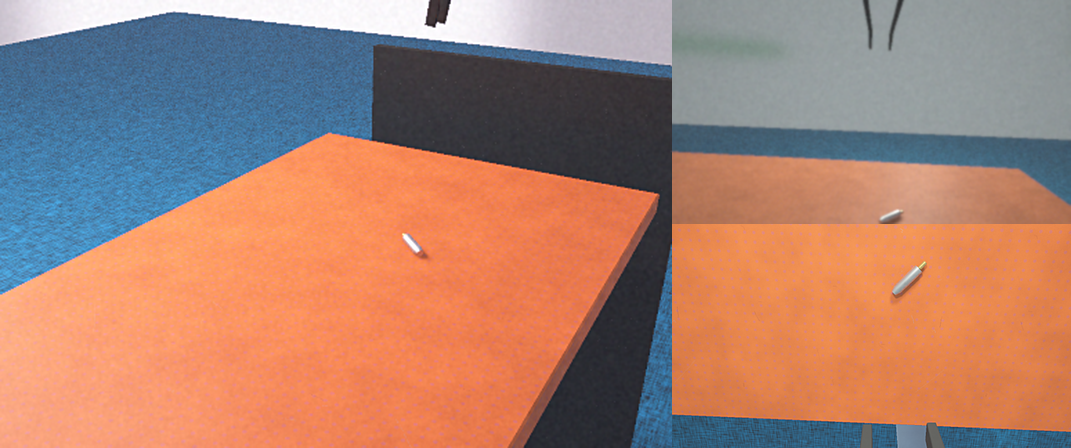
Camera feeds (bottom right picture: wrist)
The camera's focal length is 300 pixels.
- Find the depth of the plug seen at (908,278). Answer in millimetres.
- roughly 361mm
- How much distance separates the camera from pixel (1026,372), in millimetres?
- roughly 412mm
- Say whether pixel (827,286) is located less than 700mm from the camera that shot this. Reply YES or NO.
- YES
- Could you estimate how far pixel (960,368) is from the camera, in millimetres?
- roughly 413mm
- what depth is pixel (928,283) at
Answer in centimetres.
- roughly 37.4cm
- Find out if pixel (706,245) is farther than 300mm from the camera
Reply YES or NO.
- YES
